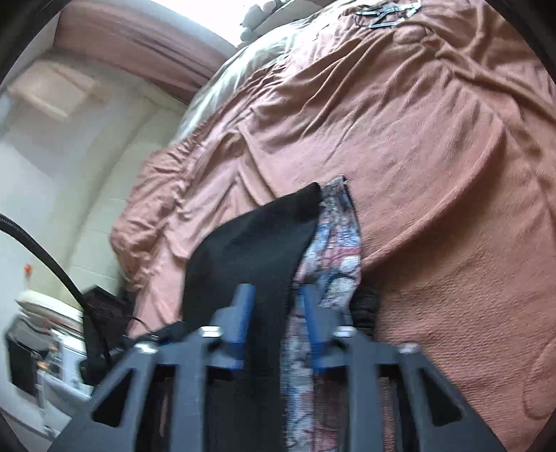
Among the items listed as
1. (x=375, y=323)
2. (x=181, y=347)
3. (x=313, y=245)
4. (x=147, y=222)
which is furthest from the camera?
(x=147, y=222)

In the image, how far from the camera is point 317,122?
0.237m

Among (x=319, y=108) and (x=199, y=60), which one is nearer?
(x=319, y=108)

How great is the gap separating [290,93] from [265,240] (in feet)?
0.763

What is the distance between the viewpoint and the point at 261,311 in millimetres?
129

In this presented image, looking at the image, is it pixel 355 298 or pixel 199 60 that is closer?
pixel 355 298

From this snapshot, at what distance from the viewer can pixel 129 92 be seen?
4.117ft

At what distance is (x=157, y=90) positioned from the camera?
4.129ft

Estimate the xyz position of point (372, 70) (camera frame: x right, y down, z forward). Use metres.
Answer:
(0.109, -0.181, 0.189)

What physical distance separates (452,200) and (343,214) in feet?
0.247

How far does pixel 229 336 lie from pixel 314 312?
39 mm

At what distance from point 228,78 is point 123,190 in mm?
1008

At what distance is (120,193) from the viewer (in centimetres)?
114.8

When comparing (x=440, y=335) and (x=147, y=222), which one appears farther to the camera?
(x=147, y=222)

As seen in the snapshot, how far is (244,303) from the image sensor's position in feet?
0.327

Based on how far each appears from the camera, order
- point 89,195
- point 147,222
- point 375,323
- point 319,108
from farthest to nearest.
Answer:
point 89,195 > point 147,222 > point 319,108 > point 375,323

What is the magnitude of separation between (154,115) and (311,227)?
180.5 centimetres

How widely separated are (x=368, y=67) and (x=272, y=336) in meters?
0.285

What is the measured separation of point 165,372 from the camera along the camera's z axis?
0.060m

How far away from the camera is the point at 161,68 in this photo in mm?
1073

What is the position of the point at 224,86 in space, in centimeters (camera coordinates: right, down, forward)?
(-19.3, -51.0, 67.0)

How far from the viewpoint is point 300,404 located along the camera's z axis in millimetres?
94

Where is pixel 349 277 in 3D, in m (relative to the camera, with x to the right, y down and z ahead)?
(0.040, 0.029, 0.117)
